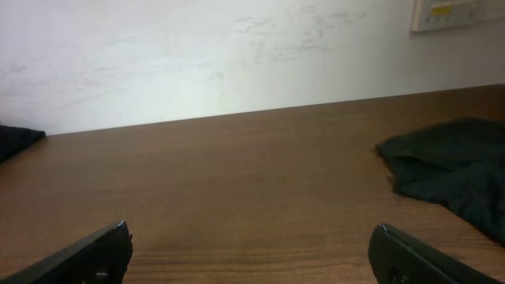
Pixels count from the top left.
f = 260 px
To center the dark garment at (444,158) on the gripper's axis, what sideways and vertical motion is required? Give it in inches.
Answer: right: 11.1 / down: 4.2
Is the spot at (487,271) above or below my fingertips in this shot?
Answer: below
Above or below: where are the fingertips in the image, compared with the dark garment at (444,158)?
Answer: below
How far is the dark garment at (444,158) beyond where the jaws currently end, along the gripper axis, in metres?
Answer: 0.256
